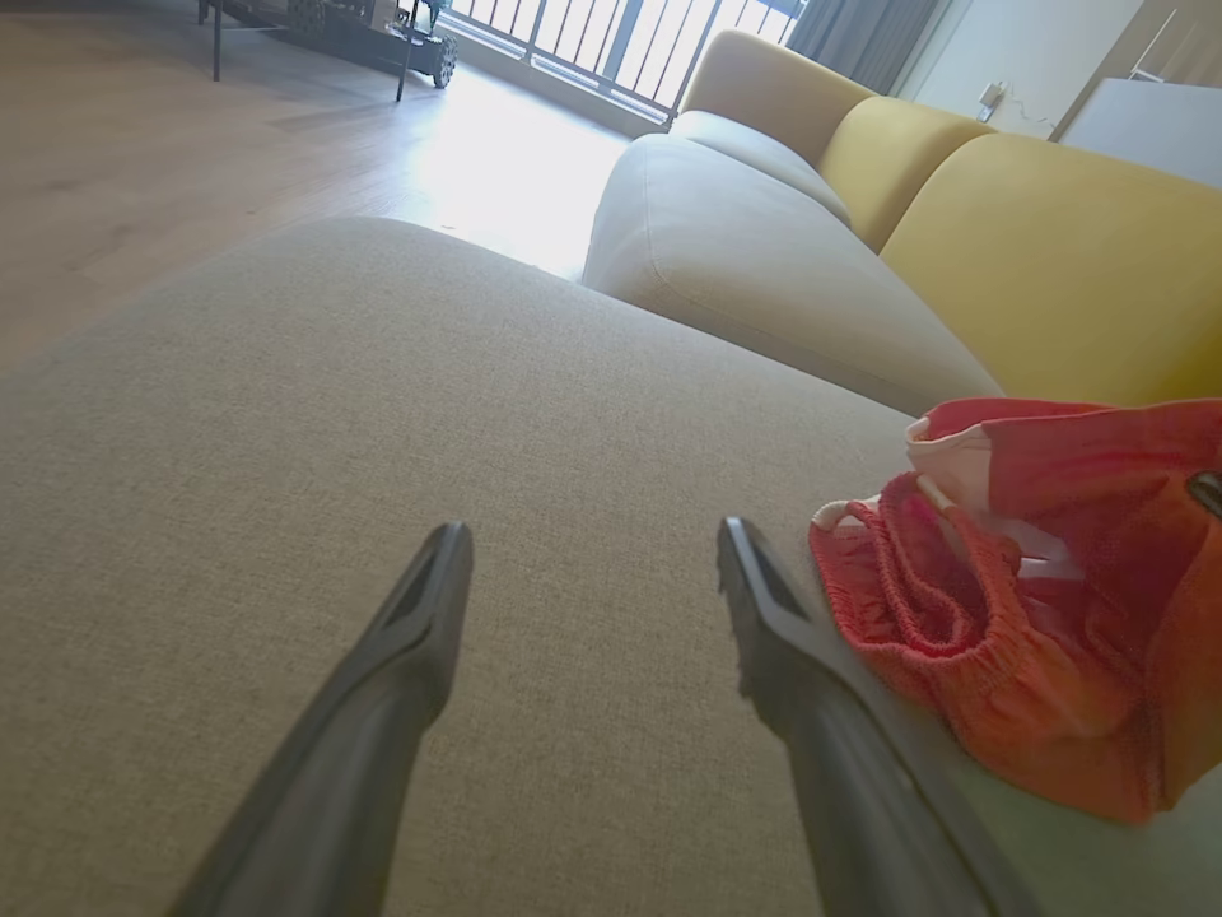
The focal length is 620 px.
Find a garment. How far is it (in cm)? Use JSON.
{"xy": [1062, 599], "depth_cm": 23.7}
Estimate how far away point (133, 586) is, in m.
0.183
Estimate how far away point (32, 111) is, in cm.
119.6
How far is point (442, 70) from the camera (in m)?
2.686
